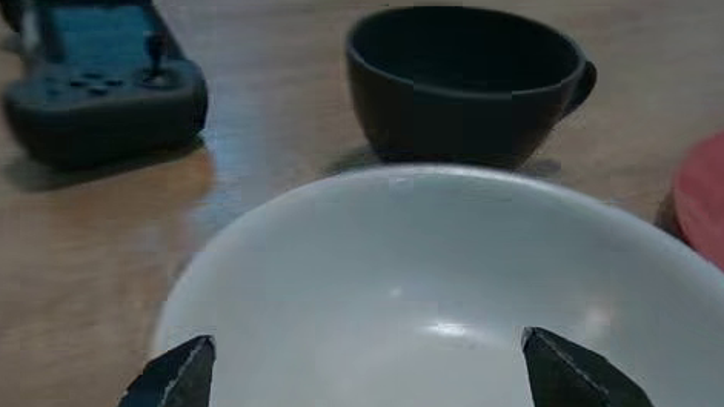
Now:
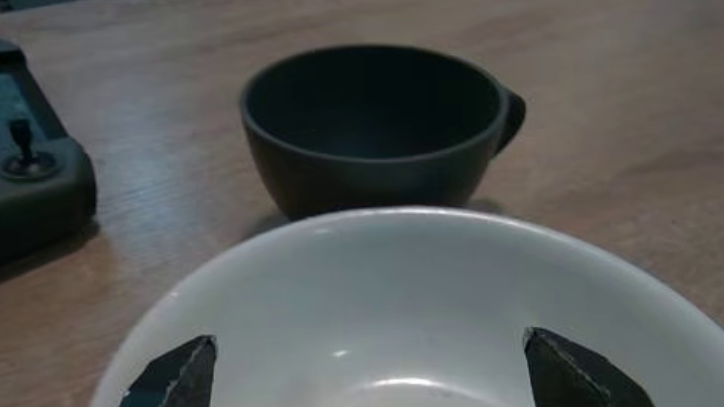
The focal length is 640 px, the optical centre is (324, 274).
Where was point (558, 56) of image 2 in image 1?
[644, 47]
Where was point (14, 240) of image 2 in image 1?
[136, 138]
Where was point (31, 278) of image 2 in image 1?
[146, 173]
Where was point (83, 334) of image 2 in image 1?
[187, 219]
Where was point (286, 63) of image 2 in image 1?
[389, 12]
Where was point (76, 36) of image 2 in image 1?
out of view
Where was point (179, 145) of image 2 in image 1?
[278, 84]
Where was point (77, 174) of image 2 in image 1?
[194, 89]
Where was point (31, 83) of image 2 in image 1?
[155, 16]
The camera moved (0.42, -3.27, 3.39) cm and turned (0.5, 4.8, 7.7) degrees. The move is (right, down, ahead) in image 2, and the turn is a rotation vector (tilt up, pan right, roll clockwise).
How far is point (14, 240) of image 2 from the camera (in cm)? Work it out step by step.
Match in image 1: (136, 138)
Lens distortion: small
Without the rotation = (136, 138) rotated by (-0.5, -4.8, -7.7) degrees = (60, 171)
Shift in y = 171 - 240 = -69 px
Pixels from centre = 171 - 274 = -103 px
Depth = (focal length * move down - pixels from centre * move ahead) / shift = (640 * (-3.27) - (-103) * 3.39) / (-69) = (-2092.8 - (-349.17)) / (-69) = -1743.63 / (-69) = 25.3 cm
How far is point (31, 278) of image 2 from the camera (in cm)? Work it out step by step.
Match in image 1: (146, 173)
Lens distortion: small
Without the rotation = (146, 173) rotated by (-0.5, -4.8, -7.7) degrees = (75, 205)
Shift in y = 205 - 278 = -73 px
Pixels from centre = 205 - 274 = -69 px
Depth = (focal length * move down - pixels from centre * move ahead) / shift = (640 * (-3.27) - (-69) * 3.39) / (-73) = (-2092.8 - (-233.91)) / (-73) = -1858.89 / (-73) = 25.5 cm
